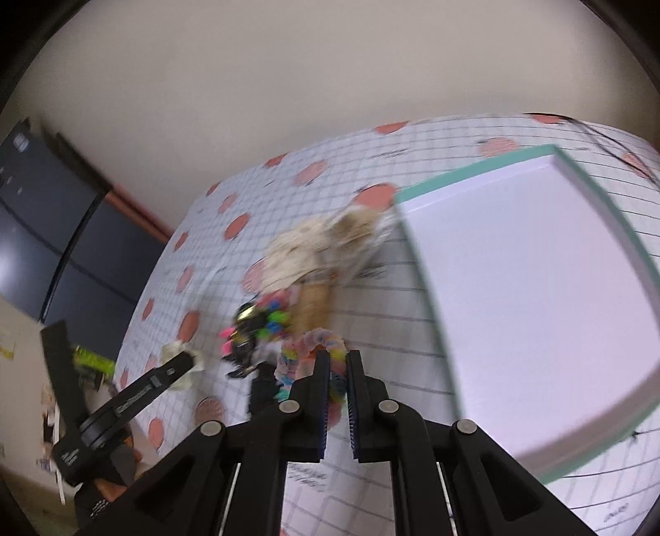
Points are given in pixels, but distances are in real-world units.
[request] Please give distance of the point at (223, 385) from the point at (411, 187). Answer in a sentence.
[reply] The point at (411, 187) lies at a distance from the point at (223, 385) of about 0.324 m.
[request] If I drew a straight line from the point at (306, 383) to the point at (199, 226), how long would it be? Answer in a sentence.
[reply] The 3D distance between the point at (306, 383) and the point at (199, 226) comes to 0.645 m.
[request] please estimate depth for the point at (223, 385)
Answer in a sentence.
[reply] The point at (223, 385) has a depth from the camera of 0.286 m.
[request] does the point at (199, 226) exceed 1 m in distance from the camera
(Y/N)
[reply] N
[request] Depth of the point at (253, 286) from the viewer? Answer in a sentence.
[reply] The range from the camera to the point at (253, 286) is 0.346 m.
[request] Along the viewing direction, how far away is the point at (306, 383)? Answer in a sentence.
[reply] Measured from the camera, the point at (306, 383) is 0.091 m away.
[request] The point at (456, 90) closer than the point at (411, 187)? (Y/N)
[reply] N
